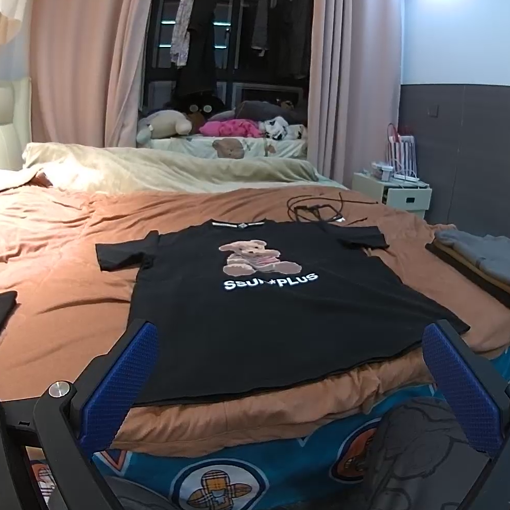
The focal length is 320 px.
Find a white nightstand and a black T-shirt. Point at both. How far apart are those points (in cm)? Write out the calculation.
White nightstand: pixel (412, 197), depth ≈ 193.2 cm
Black T-shirt: pixel (255, 306), depth ≈ 55.0 cm
Difference in the image plane ≈ 92.1 cm
Depth difference = 193.2 - 55.0 = 138.2 cm
Distance = √(difference in the image plane² + depth difference²) = √(92.1² + 138.2²) = 166.1 cm
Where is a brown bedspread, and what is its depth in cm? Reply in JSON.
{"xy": [29, 239], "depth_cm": 68.5}
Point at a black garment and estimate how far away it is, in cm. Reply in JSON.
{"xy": [198, 76], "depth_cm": 196.1}
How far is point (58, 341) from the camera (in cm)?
38.9
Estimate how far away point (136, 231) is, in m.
0.889
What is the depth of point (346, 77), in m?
1.881
